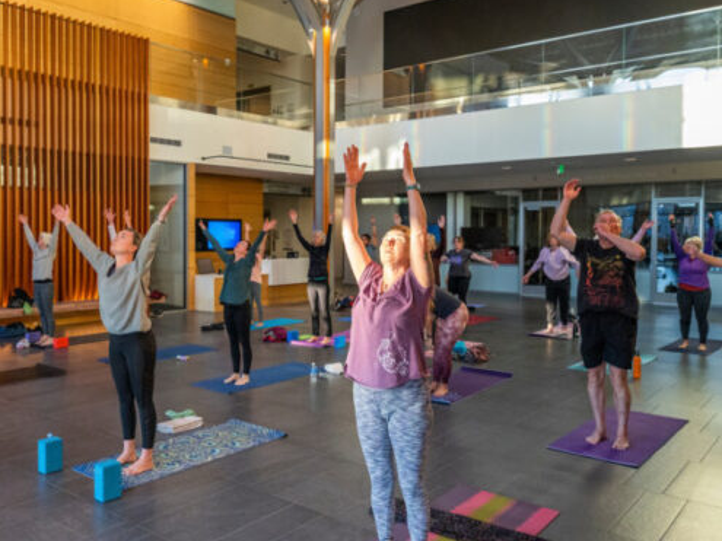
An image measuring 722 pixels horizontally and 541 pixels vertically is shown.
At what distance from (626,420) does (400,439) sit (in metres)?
3.05

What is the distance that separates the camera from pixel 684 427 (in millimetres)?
6416

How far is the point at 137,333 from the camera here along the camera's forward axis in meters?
4.26

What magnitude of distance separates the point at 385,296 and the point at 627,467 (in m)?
3.06

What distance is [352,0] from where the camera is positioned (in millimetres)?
14525

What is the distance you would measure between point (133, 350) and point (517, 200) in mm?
15126

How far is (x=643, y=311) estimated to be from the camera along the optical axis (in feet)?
50.1

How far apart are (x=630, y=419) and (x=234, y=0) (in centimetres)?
1620

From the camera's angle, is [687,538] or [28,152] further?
[28,152]

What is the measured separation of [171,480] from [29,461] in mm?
1157

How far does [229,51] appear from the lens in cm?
1816

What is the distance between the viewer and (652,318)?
14.1m

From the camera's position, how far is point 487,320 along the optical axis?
522 inches

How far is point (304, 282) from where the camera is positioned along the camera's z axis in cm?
1683

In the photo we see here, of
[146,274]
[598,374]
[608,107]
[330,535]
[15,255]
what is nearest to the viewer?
[330,535]

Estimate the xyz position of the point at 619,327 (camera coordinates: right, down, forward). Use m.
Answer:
(1.81, 0.41, 5.40)

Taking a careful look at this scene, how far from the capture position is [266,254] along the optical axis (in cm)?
1767

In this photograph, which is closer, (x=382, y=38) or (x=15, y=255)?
(x=15, y=255)

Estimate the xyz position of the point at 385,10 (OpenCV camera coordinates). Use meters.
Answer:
(0.58, -8.05, 20.48)

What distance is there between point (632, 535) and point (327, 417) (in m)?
2.67

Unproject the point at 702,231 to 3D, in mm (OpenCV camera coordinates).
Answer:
(6911, -886, 15844)

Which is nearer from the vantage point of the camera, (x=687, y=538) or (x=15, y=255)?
(x=687, y=538)

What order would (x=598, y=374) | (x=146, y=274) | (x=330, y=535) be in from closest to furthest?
(x=330, y=535) < (x=146, y=274) < (x=598, y=374)
